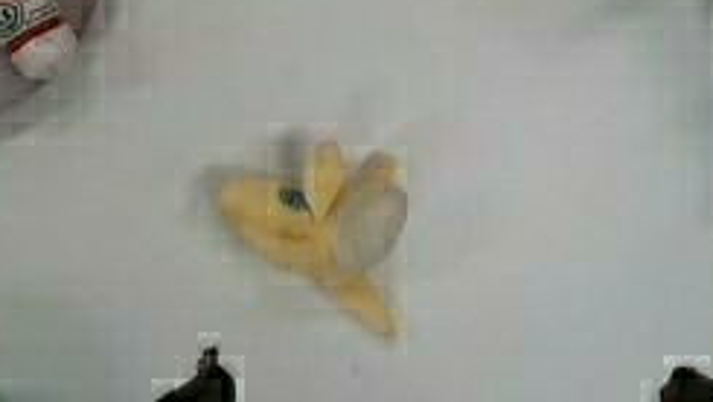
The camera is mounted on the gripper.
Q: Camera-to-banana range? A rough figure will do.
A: Roughly 48 cm.
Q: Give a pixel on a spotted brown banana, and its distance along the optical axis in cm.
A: There isn't a spotted brown banana in this view.
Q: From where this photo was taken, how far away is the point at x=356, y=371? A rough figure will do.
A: Maybe 49 cm.
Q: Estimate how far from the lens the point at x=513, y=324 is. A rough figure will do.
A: Looks like 50 cm.
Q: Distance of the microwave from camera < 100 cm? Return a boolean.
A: The camera can't see the microwave from here.
